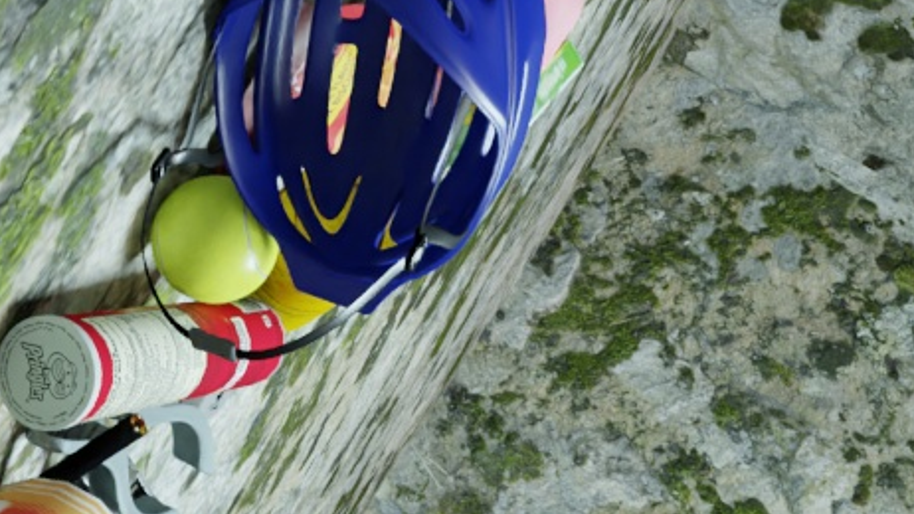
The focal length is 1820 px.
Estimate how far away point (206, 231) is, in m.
0.892
